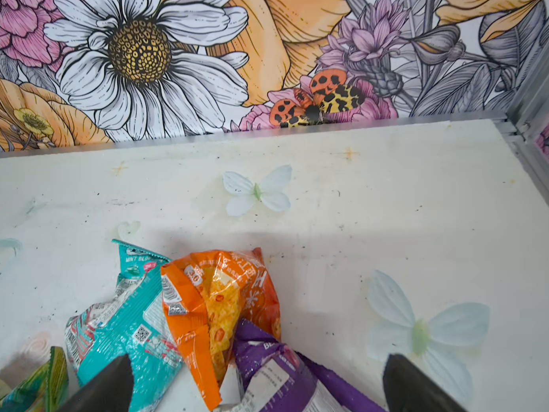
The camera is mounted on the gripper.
Operator: If you pan a magnifier upward starting at the photo's bottom edge, which of the teal packet near (121, 326) or the purple packet near (298, 403) does it pass over first?
Robot: the purple packet
Operator: Someone faces the lens and wants the purple packet near (298, 403). Starting from the teal packet near (121, 326), which way should they reach, their left or right?
Robot: left
Operator: Reading the photo row by row from the bottom, which of the purple packet near (298, 403) or the orange packet near (216, 284) would you reach first?
Robot: the purple packet
Operator: Hauling the teal packet near (121, 326) over to the purple packet near (298, 403), which side of the teal packet near (121, 326) is the trailing side, right or left?
Robot: left
